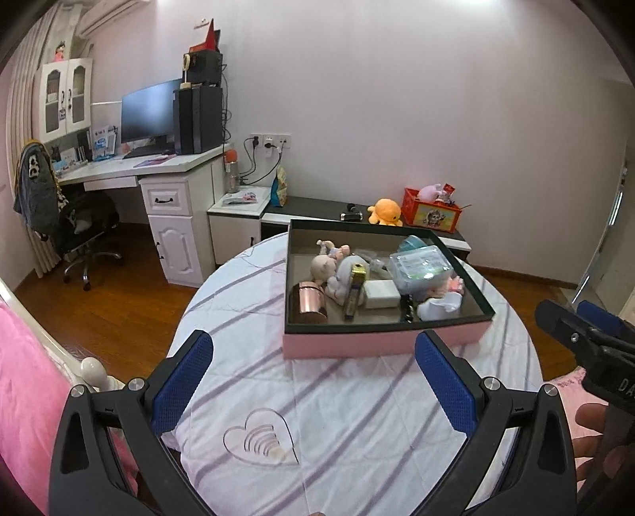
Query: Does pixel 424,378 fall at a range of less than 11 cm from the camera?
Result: nope
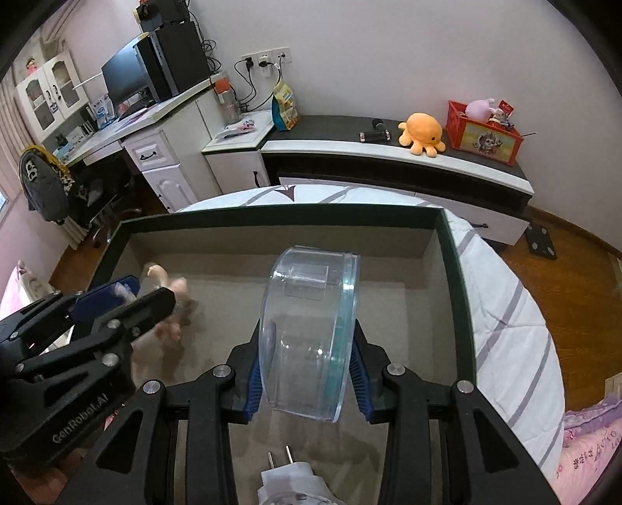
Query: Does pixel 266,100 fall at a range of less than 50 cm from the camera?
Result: nope
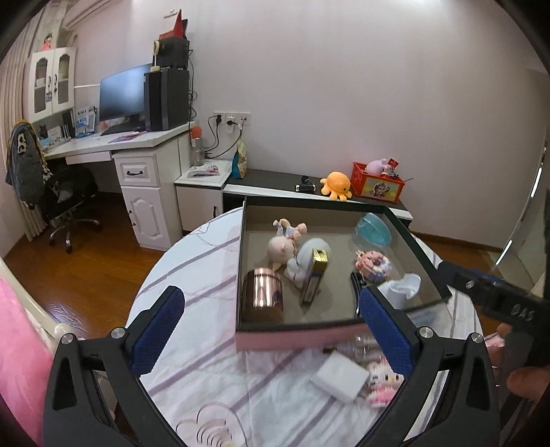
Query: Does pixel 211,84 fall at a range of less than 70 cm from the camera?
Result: nope
